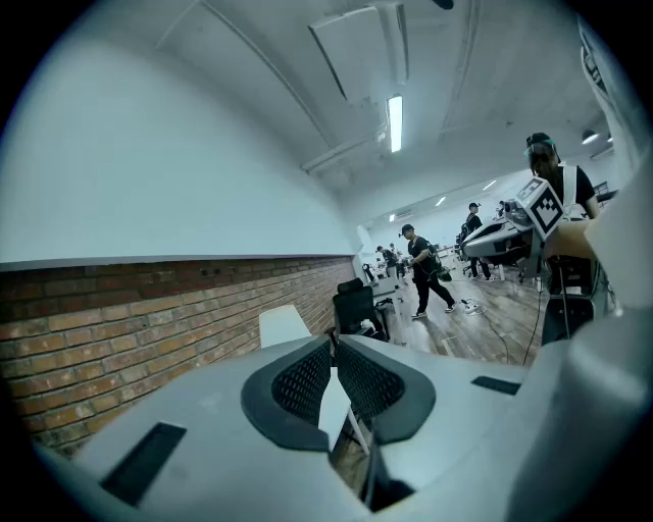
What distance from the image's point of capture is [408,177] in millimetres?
2942

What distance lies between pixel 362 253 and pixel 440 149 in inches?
121.24

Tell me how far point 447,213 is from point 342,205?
3.47 metres

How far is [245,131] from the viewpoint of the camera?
1.03 m

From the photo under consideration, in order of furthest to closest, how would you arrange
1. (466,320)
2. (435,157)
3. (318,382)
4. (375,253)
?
(375,253) → (435,157) → (466,320) → (318,382)

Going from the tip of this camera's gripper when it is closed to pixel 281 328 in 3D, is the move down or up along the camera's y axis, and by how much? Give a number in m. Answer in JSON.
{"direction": "down", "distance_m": 0.191}

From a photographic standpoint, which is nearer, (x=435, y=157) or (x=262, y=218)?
(x=262, y=218)

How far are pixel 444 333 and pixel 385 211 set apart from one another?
263.3 cm

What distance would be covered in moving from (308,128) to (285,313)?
2337 millimetres

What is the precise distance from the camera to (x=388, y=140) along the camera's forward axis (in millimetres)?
2038

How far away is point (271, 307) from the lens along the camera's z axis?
1051mm

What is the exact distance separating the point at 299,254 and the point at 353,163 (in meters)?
2.54

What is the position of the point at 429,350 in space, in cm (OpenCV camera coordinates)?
(113.5, 101.8, 142.3)

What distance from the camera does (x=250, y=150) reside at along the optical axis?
3.464 feet

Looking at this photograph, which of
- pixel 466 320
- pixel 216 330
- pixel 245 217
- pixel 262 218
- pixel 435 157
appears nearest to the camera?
pixel 216 330

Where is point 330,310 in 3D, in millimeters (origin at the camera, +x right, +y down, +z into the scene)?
(15, 617, 1852)

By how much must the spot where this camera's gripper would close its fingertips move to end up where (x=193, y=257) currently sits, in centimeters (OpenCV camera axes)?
(-61.5, -6.8, 45.1)

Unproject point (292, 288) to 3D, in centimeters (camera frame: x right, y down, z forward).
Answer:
(-32.4, 24.3, 133.4)

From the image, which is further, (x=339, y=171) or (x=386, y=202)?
(x=386, y=202)

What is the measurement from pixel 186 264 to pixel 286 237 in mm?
767

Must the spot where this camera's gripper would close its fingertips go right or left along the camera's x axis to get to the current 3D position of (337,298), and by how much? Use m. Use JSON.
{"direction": "right", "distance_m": 0.099}

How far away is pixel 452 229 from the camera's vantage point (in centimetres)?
402.9

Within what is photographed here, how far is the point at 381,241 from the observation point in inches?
194.33

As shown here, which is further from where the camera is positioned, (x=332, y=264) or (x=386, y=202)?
(x=386, y=202)

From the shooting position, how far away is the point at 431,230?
436.5cm

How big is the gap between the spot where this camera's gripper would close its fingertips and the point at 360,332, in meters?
1.54

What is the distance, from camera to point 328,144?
2030 mm
